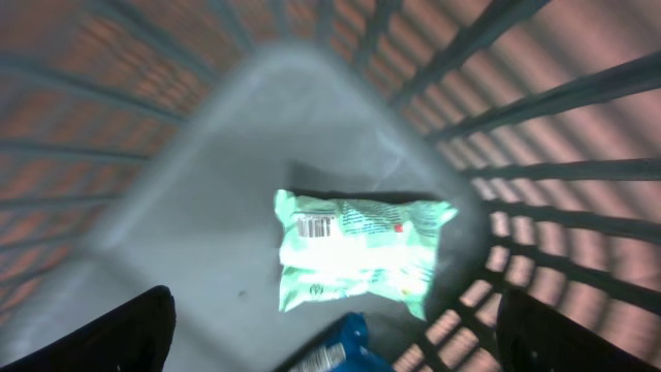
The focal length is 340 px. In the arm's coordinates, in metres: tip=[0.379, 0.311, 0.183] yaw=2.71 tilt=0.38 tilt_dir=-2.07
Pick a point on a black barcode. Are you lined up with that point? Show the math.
Black barcode: pixel (313, 225)
Spot straight below the gripper: (324, 222)
Gap right in the picture: about -0.008 m
Gap up in the picture: about -0.002 m
Picture right, in the arm's axes = (cos(yaw), sin(yaw)) = (cos(2.71), sin(2.71)) = (-0.908, 0.418)
Picture up, in the arm's axes = (-sin(yaw), cos(yaw)) = (-0.418, -0.908)
Move = gap right * picture right + gap up * picture up = -0.008 * (-0.908, 0.418) + (-0.002) * (-0.418, -0.908) = (0.008, -0.002) m
New position = tip + move = (0.379, 0.311) + (0.008, -0.002) = (0.387, 0.309) m
Distance to move = sqrt(0.008^2 + (-0.002)^2) = 0.008 m
Lined up (within 0.02 m)? 0.008 < 0.02, so yes
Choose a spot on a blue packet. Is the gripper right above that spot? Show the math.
Blue packet: pixel (343, 355)
Spot straight below the gripper: (324, 222)
Gap right in the picture: about 0.015 m
Gap up in the picture: about -0.099 m
Picture right, in the arm's axes = (cos(yaw), sin(yaw)) = (cos(2.71), sin(2.71)) = (-0.908, 0.418)
Picture up, in the arm's axes = (-sin(yaw), cos(yaw)) = (-0.418, -0.908)
Move = gap right * picture right + gap up * picture up = 0.015 * (-0.908, 0.418) + (-0.099) * (-0.418, -0.908) = (0.028, 0.096) m
New position = tip + move = (0.379, 0.311) + (0.028, 0.096) = (0.407, 0.407) m
Distance to move = sqrt(0.028^2 + 0.096^2) = 0.100 m
Lined up (within 0.02 m)? 0.100 >= 0.02, so no
